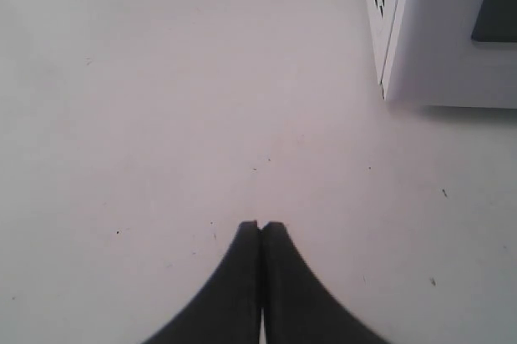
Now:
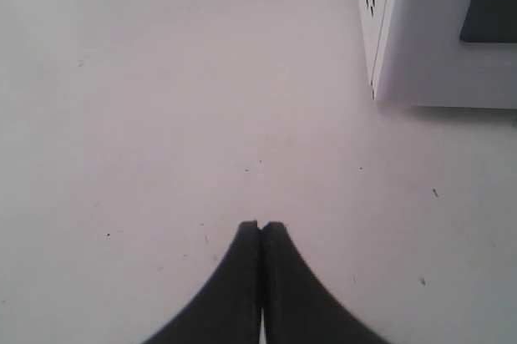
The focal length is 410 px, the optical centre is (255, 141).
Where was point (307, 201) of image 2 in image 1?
[316, 201]
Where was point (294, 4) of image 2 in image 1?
[302, 3]
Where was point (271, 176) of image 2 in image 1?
[279, 175]
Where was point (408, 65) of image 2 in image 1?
[418, 65]
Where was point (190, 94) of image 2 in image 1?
[197, 93]
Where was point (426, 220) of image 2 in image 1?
[436, 221]
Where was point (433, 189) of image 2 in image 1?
[443, 189]
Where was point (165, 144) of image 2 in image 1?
[173, 142]
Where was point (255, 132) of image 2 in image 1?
[263, 131]
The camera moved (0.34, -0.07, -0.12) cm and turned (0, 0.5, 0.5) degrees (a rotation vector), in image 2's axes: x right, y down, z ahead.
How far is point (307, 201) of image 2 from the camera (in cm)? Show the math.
In image 1: (316, 201)
Lens distortion: small
Corrected for the turn = (316, 201) rotated by (0, -0.5, -0.5) degrees = (313, 200)
Disparity in x = 313 − 307 = 6 px, too small to triangulate
Estimated depth ≈ 29.3 cm
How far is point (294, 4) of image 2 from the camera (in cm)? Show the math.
In image 1: (302, 3)
Lens distortion: small
Corrected for the turn = (302, 3) rotated by (0, -0.5, -0.5) degrees = (297, 3)
Disparity in x = 297 − 294 = 3 px, too small to triangulate
Estimated depth ≈ 55.7 cm
